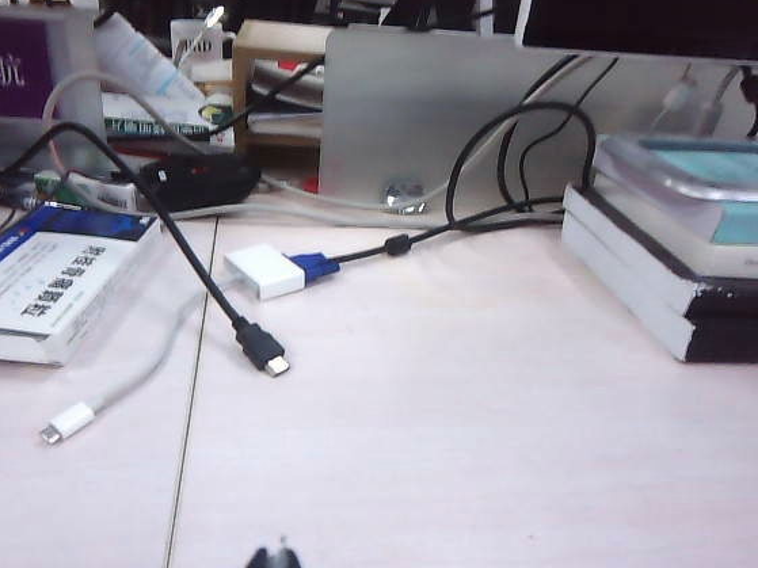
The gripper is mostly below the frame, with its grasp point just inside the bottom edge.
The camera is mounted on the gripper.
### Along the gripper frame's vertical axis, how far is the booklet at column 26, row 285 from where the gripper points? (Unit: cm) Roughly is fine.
9 cm down

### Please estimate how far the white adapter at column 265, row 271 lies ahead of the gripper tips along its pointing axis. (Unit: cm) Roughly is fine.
36 cm

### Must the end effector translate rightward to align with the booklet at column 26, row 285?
no

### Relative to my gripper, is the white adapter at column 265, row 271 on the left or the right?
left

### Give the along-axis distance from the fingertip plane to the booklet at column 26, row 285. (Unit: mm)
293 mm

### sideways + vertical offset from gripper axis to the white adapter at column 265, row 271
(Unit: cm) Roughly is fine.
5 cm to the left, 11 cm down

